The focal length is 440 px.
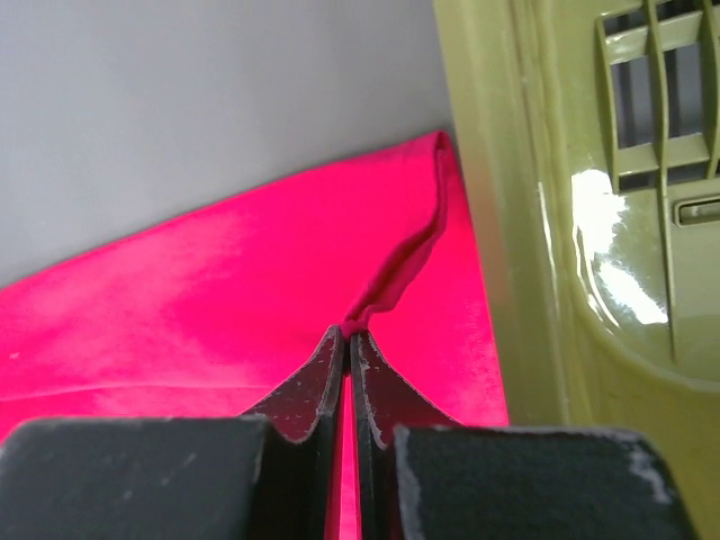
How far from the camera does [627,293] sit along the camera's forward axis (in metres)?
0.186

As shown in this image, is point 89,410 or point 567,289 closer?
point 567,289

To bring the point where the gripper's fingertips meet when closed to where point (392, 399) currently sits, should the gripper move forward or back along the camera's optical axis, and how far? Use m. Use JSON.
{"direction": "back", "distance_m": 0.064}

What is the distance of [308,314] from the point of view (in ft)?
0.818

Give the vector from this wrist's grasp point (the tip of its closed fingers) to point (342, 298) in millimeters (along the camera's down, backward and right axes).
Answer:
(-7, -89, -6)

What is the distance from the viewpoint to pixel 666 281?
7.09 inches

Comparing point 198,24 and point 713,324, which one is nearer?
point 713,324

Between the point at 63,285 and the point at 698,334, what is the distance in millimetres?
377

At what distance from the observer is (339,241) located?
0.759ft

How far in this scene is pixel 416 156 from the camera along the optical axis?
0.684 feet

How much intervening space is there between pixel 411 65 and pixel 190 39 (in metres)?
0.122

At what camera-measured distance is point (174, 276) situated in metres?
0.275

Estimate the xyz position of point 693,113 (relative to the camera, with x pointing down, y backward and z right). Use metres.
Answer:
(-0.060, -0.161, 0.124)

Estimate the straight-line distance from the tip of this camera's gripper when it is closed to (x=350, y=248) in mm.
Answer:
87

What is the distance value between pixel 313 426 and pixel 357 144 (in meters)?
0.179

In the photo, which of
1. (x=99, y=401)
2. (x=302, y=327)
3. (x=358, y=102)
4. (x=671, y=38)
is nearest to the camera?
(x=671, y=38)

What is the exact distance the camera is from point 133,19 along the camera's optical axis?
24.2cm

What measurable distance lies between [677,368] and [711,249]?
0.173 ft

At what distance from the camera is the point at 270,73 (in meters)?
0.226

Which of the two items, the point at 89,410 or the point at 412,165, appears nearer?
the point at 412,165

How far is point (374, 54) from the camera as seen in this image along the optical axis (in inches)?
8.19

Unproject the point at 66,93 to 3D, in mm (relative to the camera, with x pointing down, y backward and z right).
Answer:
(-112, -270, -182)

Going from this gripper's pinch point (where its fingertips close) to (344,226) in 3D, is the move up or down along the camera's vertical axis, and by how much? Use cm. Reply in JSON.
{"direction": "up", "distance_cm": 4.4}

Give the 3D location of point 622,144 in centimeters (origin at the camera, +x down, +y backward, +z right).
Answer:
(-5.1, -17.2, 10.3)

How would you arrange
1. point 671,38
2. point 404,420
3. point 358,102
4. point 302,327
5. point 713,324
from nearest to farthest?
point 404,420
point 671,38
point 713,324
point 358,102
point 302,327

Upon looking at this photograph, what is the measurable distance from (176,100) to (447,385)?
218mm
